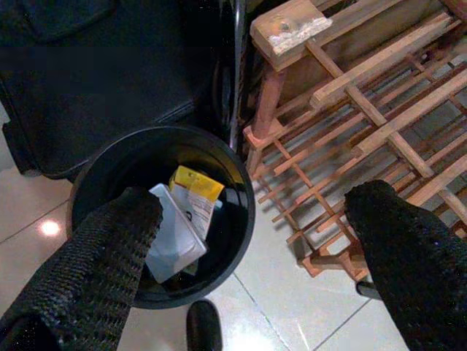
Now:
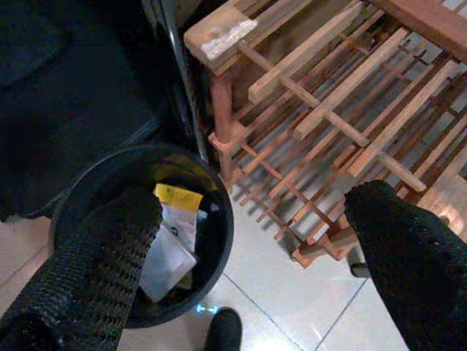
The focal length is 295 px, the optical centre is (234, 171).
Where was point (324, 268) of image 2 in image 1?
[331, 280]
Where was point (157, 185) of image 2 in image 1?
[180, 167]
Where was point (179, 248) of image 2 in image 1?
[191, 233]
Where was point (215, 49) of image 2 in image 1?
[284, 43]
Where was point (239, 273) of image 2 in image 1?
[244, 269]
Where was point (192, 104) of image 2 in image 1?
[237, 92]
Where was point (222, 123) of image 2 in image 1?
[264, 119]
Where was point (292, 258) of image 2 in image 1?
[299, 264]
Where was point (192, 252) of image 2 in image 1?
[203, 240]
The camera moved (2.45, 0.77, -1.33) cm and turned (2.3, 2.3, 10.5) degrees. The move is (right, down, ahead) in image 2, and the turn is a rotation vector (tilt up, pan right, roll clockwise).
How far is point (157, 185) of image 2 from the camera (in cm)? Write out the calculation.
Same point in image 1: (180, 167)
Lens distortion: small
With the camera's turn undone = (180, 167) rotated by (-2.3, -2.3, -10.5) degrees = (169, 190)
Shift in x = 169 - 157 = 12 px
Pixels from centre = 169 - 234 = -65 px
Depth = (focal length * move right - pixels from centre * move ahead) / shift = (295 * 2.45 - (-65) * (-1.33)) / 12 = (722.75 - 86.45) / 12 = 636.3 / 12 = 53.0 cm
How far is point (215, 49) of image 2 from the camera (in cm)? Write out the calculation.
Same point in image 1: (284, 43)
Lens distortion: small
With the camera's turn undone = (284, 43) rotated by (-2.3, -2.3, -10.5) degrees = (249, 52)
Shift in x = 249 - 215 = 34 px
Pixels from centre = 249 - 234 = 15 px
Depth = (focal length * move right - pixels from centre * move ahead) / shift = (295 * 2.45 - 15 * (-1.33)) / 34 = (722.75 - (-19.95)) / 34 = 742.7 / 34 = 21.8 cm
